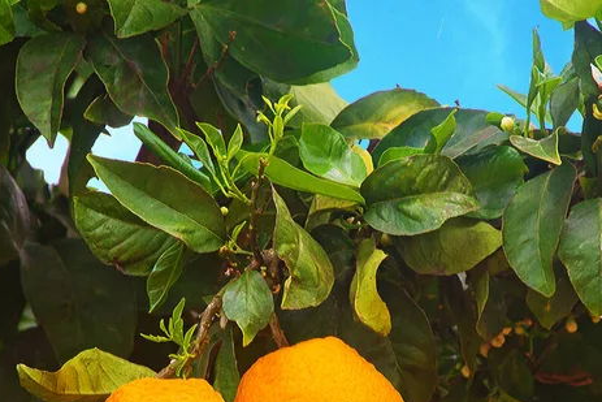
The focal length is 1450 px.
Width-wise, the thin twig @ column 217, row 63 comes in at 0.3 cm.
